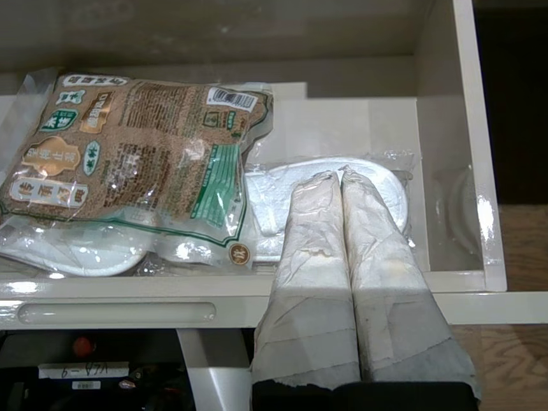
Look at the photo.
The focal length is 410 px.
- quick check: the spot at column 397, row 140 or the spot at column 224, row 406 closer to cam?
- Pretty sure it's the spot at column 397, row 140.
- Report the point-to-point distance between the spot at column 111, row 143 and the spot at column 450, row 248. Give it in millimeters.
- 350 mm or so.
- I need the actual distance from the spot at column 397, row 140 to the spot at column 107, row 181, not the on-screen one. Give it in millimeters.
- approx 312 mm
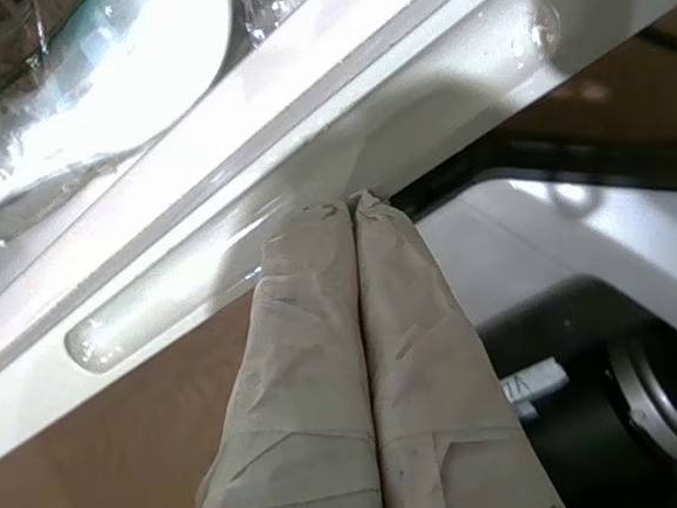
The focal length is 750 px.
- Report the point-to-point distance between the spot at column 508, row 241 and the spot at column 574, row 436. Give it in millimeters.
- 172 mm or so.
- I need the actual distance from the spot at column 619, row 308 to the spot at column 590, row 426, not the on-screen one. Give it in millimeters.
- approx 107 mm
